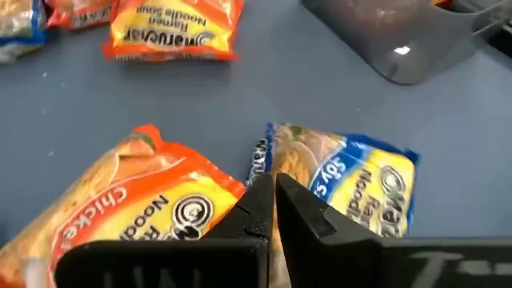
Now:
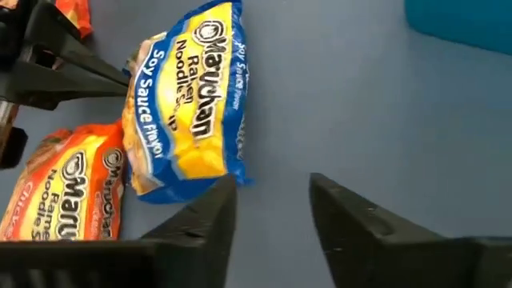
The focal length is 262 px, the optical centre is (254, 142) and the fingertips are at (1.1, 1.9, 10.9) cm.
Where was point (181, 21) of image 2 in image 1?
[355, 139]
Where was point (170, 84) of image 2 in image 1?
[341, 206]
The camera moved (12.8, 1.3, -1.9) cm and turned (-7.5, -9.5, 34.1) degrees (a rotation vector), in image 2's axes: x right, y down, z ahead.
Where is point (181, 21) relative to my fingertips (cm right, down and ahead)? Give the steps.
In image 1: (355, 139)
Lens distortion: small
With the camera's turn undone = (355, 139) rotated by (7.5, 9.5, -34.1) degrees = (377, 29)
Disparity in x = 377 - 181 = 196 px
Pixels from centre = 377 - 254 = 123 px
Depth = (focal length * move right - pixels from centre * move ahead) / disparity = (262 * 12.8 - 123 * (-1.9)) / 196 = (3353.6 - (-233.7)) / 196 = 3587.3 / 196 = 18.3 cm
Right of the camera = (x - centre x) * depth / focal length = (181 - 254) * 18.3 / 262 = -5.1 cm
Down from the camera = (y - centre y) * depth / focal length = (21 - 142) * 18.3 / 262 = -8.5 cm
From the fingertips = (right, down, depth) - fingertips = (-5.1, -8.5, 18.3) - (1.1, 1.9, 10.9) = (-6.2, -10.4, 7.4) cm
Would the fingertips close on that exact spot? no
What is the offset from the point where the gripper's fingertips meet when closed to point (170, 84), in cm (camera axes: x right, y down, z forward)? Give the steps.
In image 1: (341, 206)
Lens distortion: small
With the camera's turn undone = (341, 206) rotated by (7.5, 9.5, -34.1) degrees = (402, 100)
Disparity in x = 402 - 170 = 232 px
Pixels from centre = 402 - 254 = 148 px
Depth = (focal length * move right - pixels from centre * move ahead) / disparity = (262 * 12.8 - 148 * (-1.9)) / 232 = (3353.6 - (-281.2)) / 232 = 3634.8 / 232 = 15.7 cm
Right of the camera = (x - centre x) * depth / focal length = (170 - 254) * 15.7 / 262 = -5.0 cm
Down from the camera = (y - centre y) * depth / focal length = (84 - 142) * 15.7 / 262 = -3.5 cm
From the fingertips = (right, down, depth) - fingertips = (-5.0, -3.5, 15.7) - (1.1, 1.9, 10.9) = (-6.1, -5.4, 4.8) cm
Would the fingertips close on that exact spot? no
